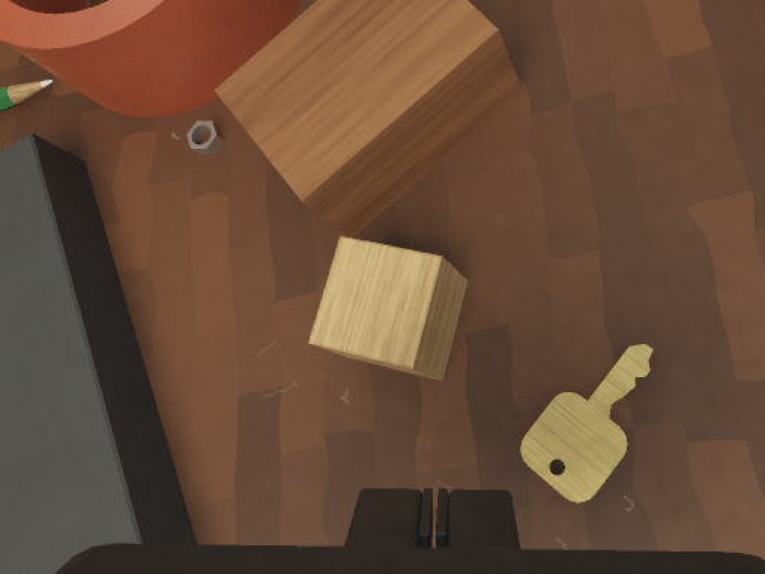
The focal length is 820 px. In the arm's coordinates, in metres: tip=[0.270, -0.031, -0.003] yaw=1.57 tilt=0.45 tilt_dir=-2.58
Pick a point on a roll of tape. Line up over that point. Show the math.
Roll of tape: pixel (163, 23)
Where the gripper would land: (501, 502)
Gap right in the image ≈ -0.089 m
Gap up in the image ≈ 0.129 m
Image right, in the arm's axes = (cos(yaw), sin(yaw)) = (cos(1.57), sin(1.57)) = (0.001, 1.000)
Image up, in the arm's axes = (-sin(yaw), cos(yaw)) = (-1.000, 0.001)
Move = gap right · image right + gap up · image up = -0.089 · (0.001, 1.000) + 0.129 · (-1.000, 0.001) = (-0.129, -0.089) m
Goal = tip + move = (0.270, -0.031) + (-0.129, -0.089) = (0.141, -0.120) m
Distance to move = √((-0.129)² + (-0.089)²) = 0.157 m
Lined up to begin with (within 0.02 m)? 0.157 ≥ 0.02, so no
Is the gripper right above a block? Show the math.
Block: pixel (390, 307)
Where the gripper would land: (501, 502)
Gap right in the image ≈ -0.022 m
Gap up in the image ≈ 0.046 m
Image right, in the arm's axes = (cos(yaw), sin(yaw)) = (cos(1.57), sin(1.57)) = (0.001, 1.000)
Image up, in the arm's axes = (-sin(yaw), cos(yaw)) = (-1.000, 0.001)
Move = gap right · image right + gap up · image up = -0.022 · (0.001, 1.000) + 0.046 · (-1.000, 0.001) = (-0.046, -0.022) m
Goal = tip + move = (0.270, -0.031) + (-0.046, -0.022) = (0.224, -0.053) m
Distance to move = √((-0.046)² + (-0.022)²) = 0.051 m
Lined up (within 0.02 m)? 0.051 ≥ 0.02, so no
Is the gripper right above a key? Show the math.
Key: pixel (585, 432)
Where the gripper would land: (501, 502)
Gap right in the image ≈ 0.023 m
Gap up in the image ≈ 0.017 m
Image right, in the arm's axes = (cos(yaw), sin(yaw)) = (cos(1.57), sin(1.57)) = (0.001, 1.000)
Image up, in the arm's axes = (-sin(yaw), cos(yaw)) = (-1.000, 0.001)
Move = gap right · image right + gap up · image up = 0.023 · (0.001, 1.000) + 0.017 · (-1.000, 0.001) = (-0.017, 0.023) m
Goal = tip + move = (0.270, -0.031) + (-0.017, 0.023) = (0.253, -0.008) m
Distance to move = √((-0.017)² + 0.023²) = 0.029 m
Lined up (within 0.02 m)? 0.029 ≥ 0.02, so no
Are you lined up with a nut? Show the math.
Nut: pixel (199, 132)
Where the gripper would land: (501, 502)
Gap right in the image ≈ -0.099 m
Gap up in the image ≈ 0.112 m
Image right, in the arm's axes = (cos(yaw), sin(yaw)) = (cos(1.57), sin(1.57)) = (0.001, 1.000)
Image up, in the arm's axes = (-sin(yaw), cos(yaw)) = (-1.000, 0.001)
Move = gap right · image right + gap up · image up = -0.099 · (0.001, 1.000) + 0.112 · (-1.000, 0.001) = (-0.112, -0.099) m
Goal = tip + move = (0.270, -0.031) + (-0.112, -0.099) = (0.158, -0.130) m
Distance to move = √((-0.112)² + (-0.099)²) = 0.149 m
Lined up (within 0.02 m)? 0.149 ≥ 0.02, so no
